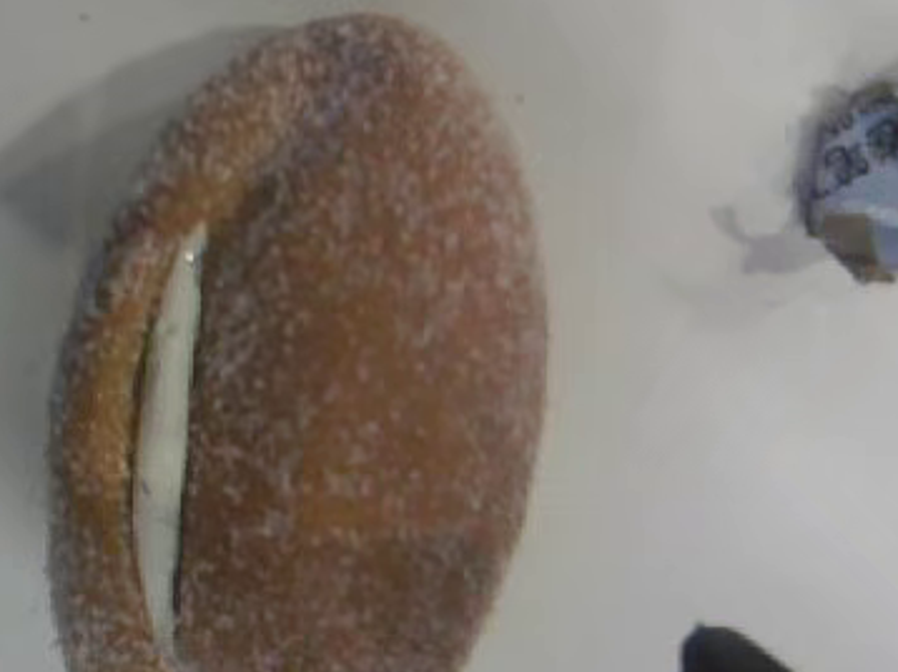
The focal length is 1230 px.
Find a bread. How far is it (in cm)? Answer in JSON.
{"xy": [372, 327], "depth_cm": 13.6}
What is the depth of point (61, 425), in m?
0.14
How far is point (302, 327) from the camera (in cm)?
13.7
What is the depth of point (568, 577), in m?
0.20
